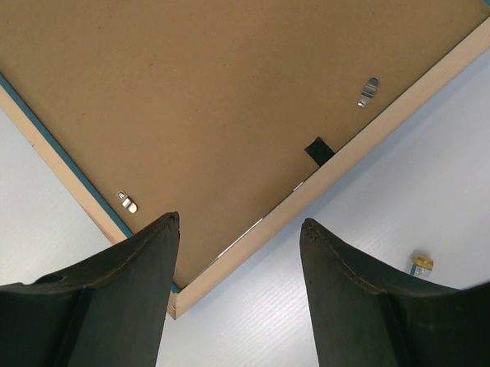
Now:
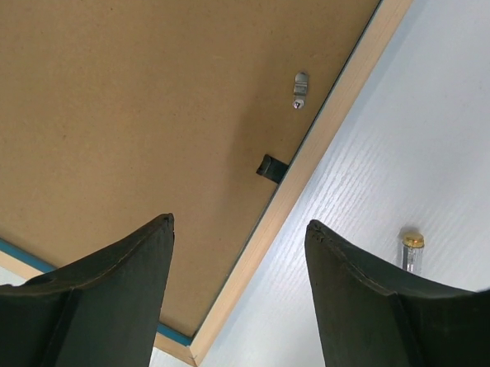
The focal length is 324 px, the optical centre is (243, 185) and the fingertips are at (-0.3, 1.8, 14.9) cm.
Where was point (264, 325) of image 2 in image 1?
[252, 303]
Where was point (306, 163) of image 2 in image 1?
[349, 157]
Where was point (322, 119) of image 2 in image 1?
[377, 122]
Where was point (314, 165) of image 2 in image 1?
[355, 161]
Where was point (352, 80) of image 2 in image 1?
[414, 97]
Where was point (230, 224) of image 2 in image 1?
[262, 189]
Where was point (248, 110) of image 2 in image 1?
[318, 94]
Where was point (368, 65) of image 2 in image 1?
[433, 88]
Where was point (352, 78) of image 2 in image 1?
[415, 96]
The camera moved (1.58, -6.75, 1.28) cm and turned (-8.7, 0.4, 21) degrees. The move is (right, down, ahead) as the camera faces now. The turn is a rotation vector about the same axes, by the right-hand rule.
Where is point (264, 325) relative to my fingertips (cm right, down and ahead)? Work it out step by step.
In image 1: (252, 303)
Lens distortion: small
Corrected for the turn = (252, 303) rotated by (8.7, -0.4, -21) degrees = (281, 241)
Disparity in y = 241 - 325 = -84 px
Pixels from centre = 241 - 185 = 56 px
Depth = (focal length * move down - pixels from centre * move ahead) / disparity = (324 * (-6.75) - 56 * 1.28) / (-84) = (-2187 - 71.68) / (-84) = -2258.68 / (-84) = 26.9 cm
Right of the camera = (x - centre x) * depth / focal length = (264 - 243) * 26.9 / 324 = 1.7 cm
Down from the camera = (y - centre y) * depth / focal length = (325 - 185) * 26.9 / 324 = 11.6 cm
Offset = (right, down, depth) - fingertips = (1.7, 11.6, 26.9) - (-0.3, 1.8, 14.9) = (2.0, 9.8, 12.0) cm
Would the fingertips close on that exact spot? no
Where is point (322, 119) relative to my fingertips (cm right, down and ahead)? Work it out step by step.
In image 1: (377, 122)
Lens distortion: small
Corrected for the turn = (377, 122) rotated by (8.7, -0.4, -21) degrees = (339, 24)
Disparity in y = 24 - 119 = -95 px
Pixels from centre = 24 - 185 = -161 px
Depth = (focal length * move down - pixels from centre * move ahead) / disparity = (324 * (-6.75) - (-161) * 1.28) / (-95) = (-2187 - (-206.08)) / (-95) = -1980.92 / (-95) = 20.9 cm
Right of the camera = (x - centre x) * depth / focal length = (322 - 243) * 20.9 / 324 = 5.1 cm
Down from the camera = (y - centre y) * depth / focal length = (119 - 185) * 20.9 / 324 = -4.3 cm
Offset = (right, down, depth) - fingertips = (5.1, -4.3, 20.9) - (-0.3, 1.8, 14.9) = (5.4, -6.1, 6.0) cm
Would the fingertips close on that exact spot? no
